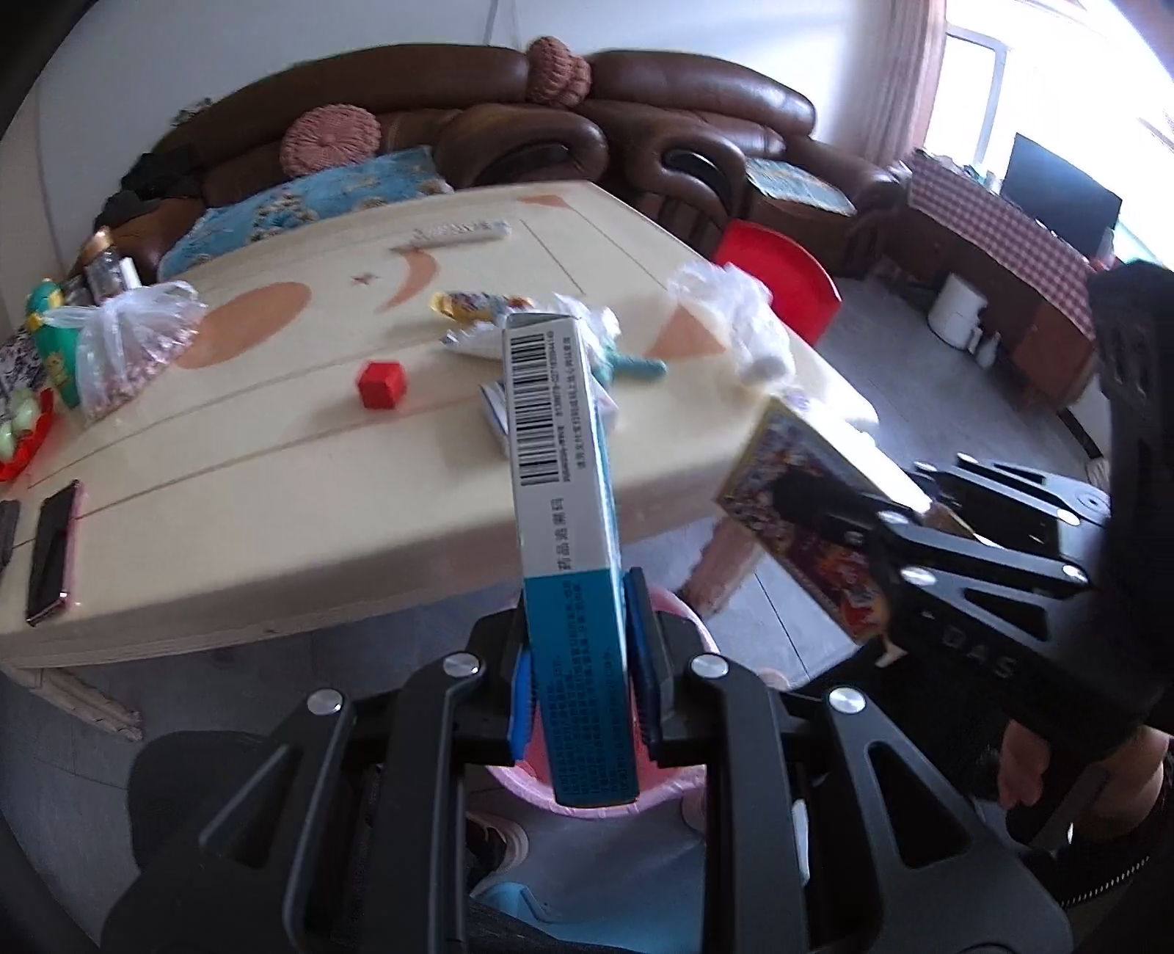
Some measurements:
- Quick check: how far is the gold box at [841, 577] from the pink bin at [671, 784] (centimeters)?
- approx. 31.3 cm
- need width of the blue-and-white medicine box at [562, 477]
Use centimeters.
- approx. 2.0 cm
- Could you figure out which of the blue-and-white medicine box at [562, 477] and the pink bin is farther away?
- the pink bin
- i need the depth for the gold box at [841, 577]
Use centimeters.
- approx. 14.4 cm
